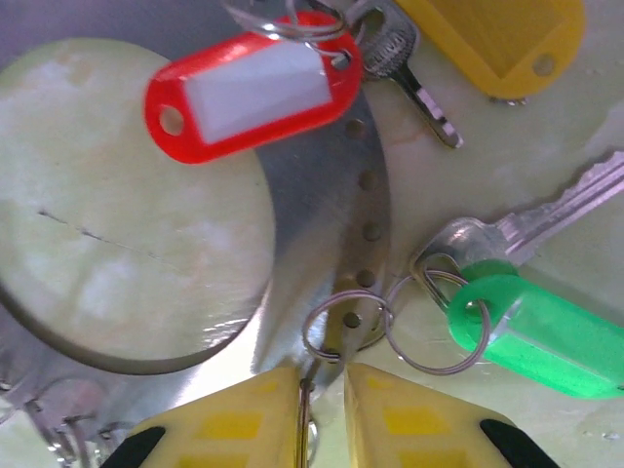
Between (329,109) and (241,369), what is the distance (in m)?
0.073

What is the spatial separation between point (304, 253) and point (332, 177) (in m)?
0.020

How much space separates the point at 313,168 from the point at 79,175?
0.197ft

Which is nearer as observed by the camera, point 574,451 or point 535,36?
point 535,36

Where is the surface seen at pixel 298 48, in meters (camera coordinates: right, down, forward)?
(-0.003, -0.037, 0.075)

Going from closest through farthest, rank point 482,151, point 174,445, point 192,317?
point 174,445 < point 482,151 < point 192,317

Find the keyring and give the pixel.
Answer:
(388,321)

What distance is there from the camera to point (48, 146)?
95mm

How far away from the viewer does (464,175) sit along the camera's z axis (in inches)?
3.33

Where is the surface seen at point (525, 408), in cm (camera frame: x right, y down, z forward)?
(5.5, 4.5, 9.8)

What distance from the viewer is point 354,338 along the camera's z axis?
0.323 ft

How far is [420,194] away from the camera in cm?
8.7

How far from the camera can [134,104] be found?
0.089 metres

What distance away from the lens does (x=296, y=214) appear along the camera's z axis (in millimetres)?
92

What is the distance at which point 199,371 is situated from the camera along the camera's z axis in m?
0.107

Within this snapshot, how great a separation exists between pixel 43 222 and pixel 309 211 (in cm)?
7.2

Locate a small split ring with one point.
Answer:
(343, 327)

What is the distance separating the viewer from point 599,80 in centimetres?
7.6

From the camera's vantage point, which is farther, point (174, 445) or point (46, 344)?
point (46, 344)
